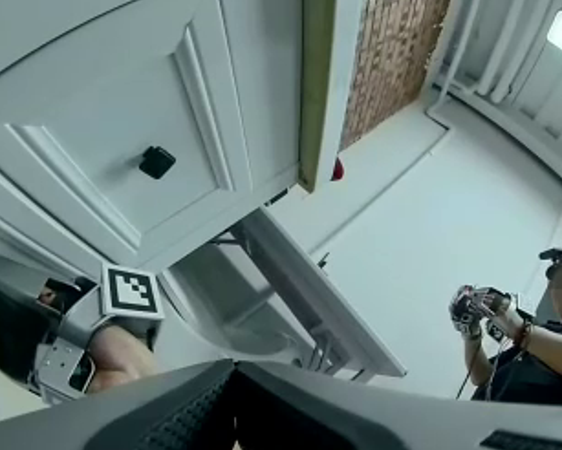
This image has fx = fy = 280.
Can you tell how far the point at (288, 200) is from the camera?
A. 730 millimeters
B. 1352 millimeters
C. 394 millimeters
B.
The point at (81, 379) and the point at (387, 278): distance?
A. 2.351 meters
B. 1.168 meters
B.
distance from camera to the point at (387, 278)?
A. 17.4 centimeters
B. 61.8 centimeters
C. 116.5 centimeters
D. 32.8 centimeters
C.
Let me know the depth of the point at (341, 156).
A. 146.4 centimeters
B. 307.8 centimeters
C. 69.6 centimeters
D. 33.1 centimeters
A.
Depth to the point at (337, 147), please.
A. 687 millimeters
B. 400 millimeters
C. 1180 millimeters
B.
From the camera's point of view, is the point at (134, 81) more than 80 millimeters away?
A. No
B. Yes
B.
